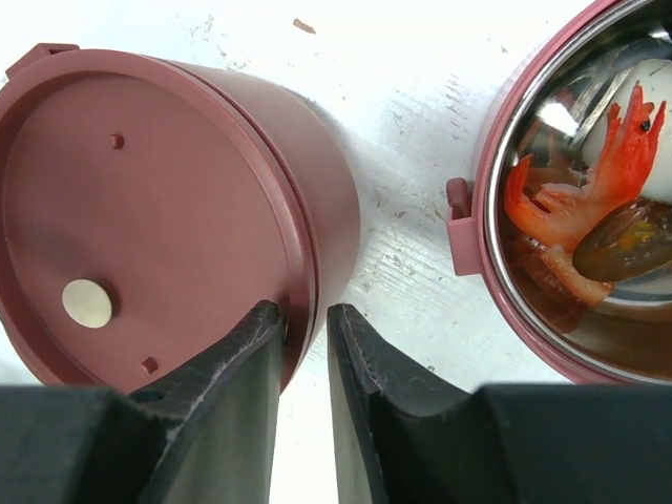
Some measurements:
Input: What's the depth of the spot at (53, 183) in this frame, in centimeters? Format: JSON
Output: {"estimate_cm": 16.4}
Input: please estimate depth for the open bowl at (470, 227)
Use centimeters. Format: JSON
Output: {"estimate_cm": 15.8}
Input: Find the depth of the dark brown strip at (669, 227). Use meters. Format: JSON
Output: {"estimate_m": 0.168}
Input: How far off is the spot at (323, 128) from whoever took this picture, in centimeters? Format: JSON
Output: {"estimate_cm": 21.1}
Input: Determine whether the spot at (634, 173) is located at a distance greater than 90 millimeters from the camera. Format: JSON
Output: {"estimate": true}
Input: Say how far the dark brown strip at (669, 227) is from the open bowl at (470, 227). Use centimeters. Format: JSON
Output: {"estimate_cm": 7.5}
